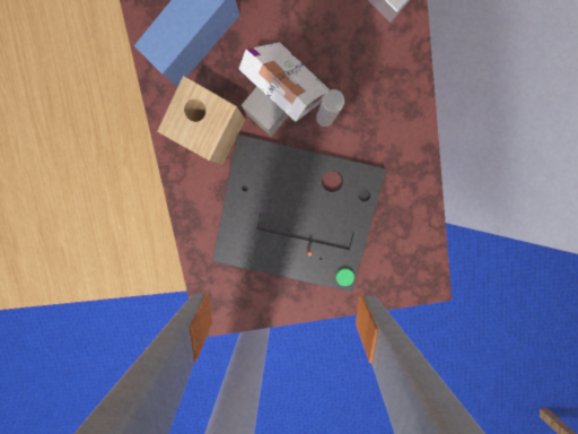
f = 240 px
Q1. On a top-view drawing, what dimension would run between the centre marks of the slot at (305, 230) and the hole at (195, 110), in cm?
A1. 19.2

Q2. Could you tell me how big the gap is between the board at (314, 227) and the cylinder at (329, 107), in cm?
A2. 3.6

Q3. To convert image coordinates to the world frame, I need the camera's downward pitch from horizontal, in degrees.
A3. 83

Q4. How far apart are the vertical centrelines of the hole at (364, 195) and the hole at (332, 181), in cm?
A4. 4.7

